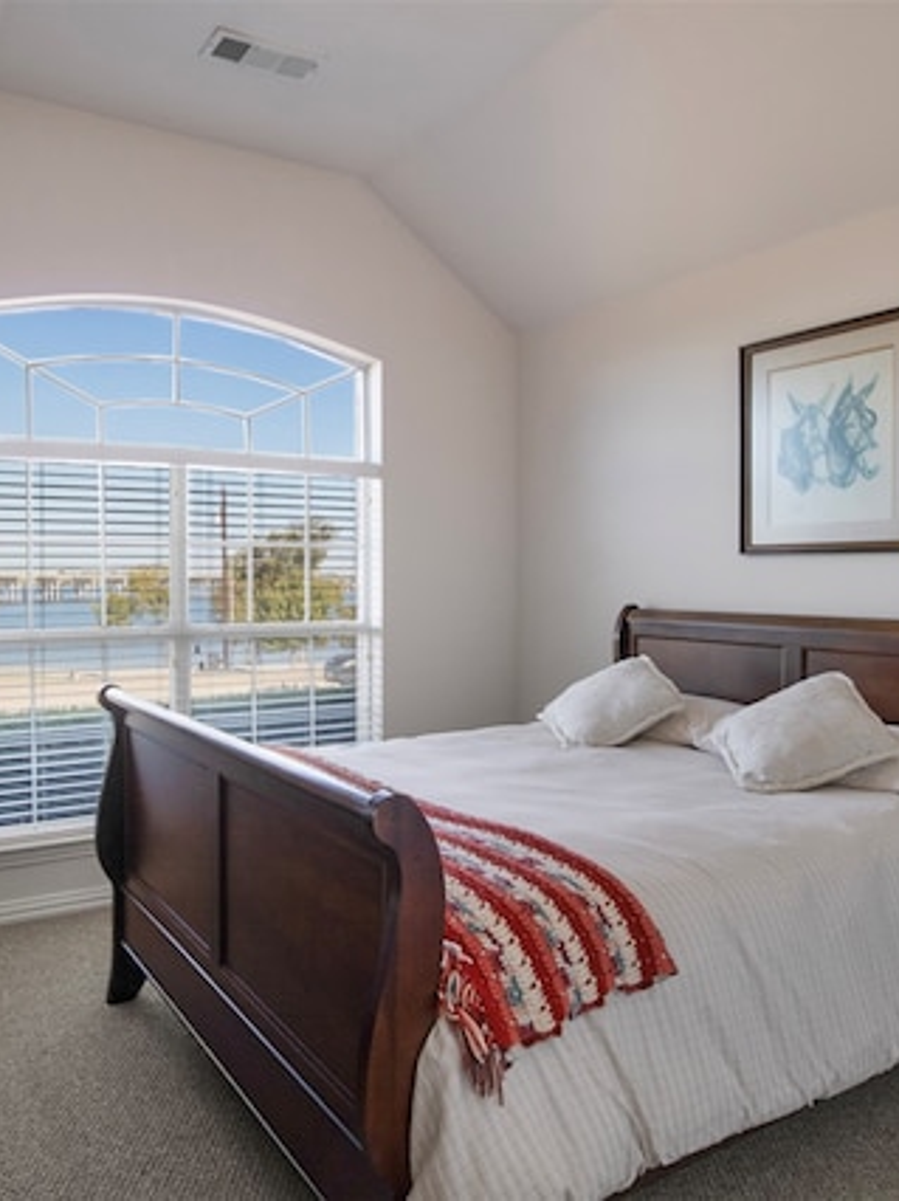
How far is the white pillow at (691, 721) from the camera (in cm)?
344.5
